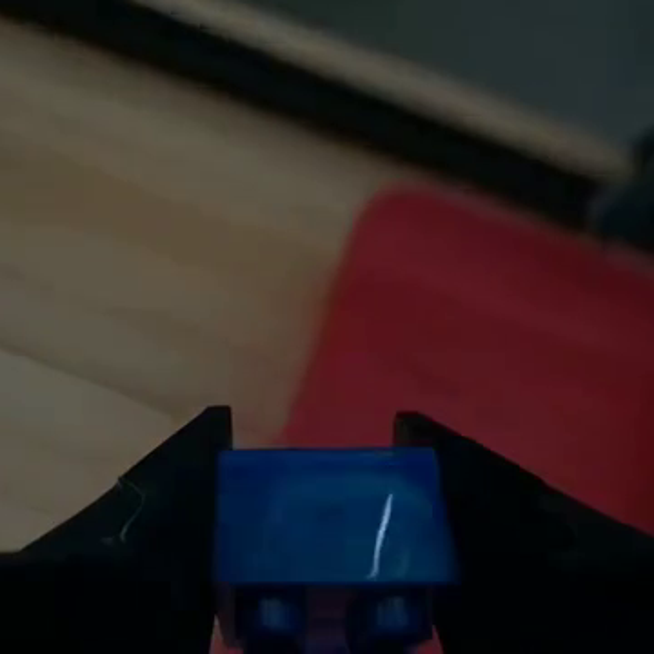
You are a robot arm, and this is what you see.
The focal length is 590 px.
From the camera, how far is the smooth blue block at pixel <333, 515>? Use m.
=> Around 0.073 m.
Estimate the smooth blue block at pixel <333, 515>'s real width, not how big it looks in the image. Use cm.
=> Approximately 1.6 cm.
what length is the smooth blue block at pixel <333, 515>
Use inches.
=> I make the smooth blue block at pixel <333, 515> about 1.1 in.
